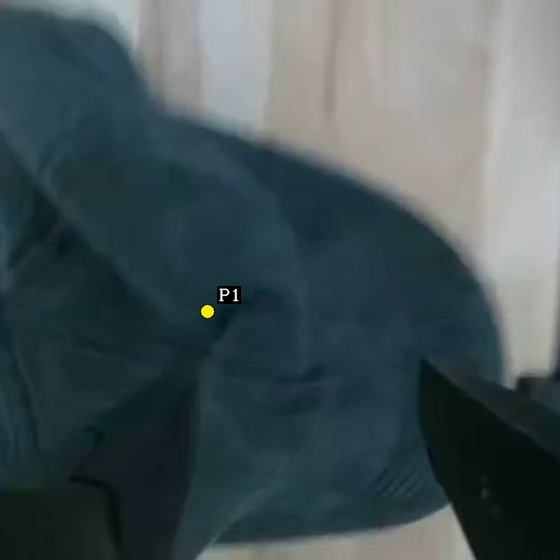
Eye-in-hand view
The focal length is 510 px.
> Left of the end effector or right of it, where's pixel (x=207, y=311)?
left
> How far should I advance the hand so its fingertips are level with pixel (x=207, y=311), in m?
0.030
